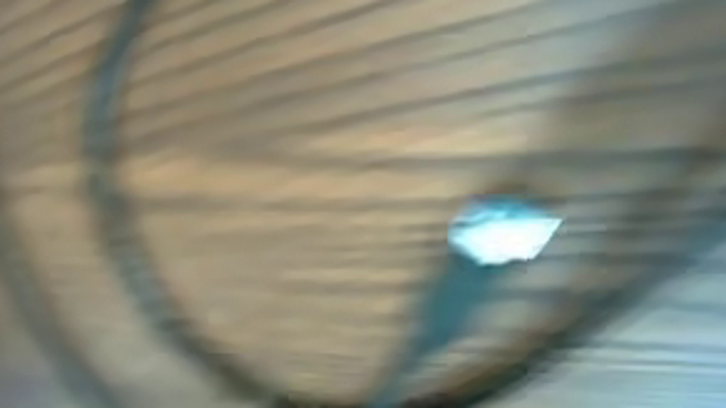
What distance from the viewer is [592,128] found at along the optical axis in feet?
0.51

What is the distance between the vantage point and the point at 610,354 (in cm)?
17.1

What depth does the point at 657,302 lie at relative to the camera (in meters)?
0.16

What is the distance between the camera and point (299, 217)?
199 millimetres

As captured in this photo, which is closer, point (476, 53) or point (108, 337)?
point (476, 53)

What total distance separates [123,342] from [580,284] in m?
0.15

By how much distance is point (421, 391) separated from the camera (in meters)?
0.20

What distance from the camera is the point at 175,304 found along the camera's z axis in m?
0.23

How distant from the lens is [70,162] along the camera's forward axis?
233 millimetres

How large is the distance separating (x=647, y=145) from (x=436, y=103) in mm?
43

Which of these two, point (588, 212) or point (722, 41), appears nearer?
point (722, 41)

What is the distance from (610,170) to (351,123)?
0.06 metres

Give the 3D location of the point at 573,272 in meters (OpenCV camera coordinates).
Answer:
(0.043, 0.014, 0.168)

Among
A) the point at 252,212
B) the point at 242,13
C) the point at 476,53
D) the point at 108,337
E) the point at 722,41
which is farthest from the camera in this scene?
the point at 108,337

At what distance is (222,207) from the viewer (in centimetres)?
21.0

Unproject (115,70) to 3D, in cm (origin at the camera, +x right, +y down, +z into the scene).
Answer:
(-6.5, -3.5, 21.1)

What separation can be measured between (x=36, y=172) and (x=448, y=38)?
0.14 metres

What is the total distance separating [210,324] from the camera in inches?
9.00

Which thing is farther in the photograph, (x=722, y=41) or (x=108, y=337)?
(x=108, y=337)

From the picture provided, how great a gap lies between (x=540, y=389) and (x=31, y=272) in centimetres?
16.8

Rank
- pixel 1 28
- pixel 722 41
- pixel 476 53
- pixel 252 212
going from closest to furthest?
pixel 722 41
pixel 476 53
pixel 252 212
pixel 1 28

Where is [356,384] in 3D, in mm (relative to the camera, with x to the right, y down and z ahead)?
(-2, 46, 209)

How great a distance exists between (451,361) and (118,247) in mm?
105
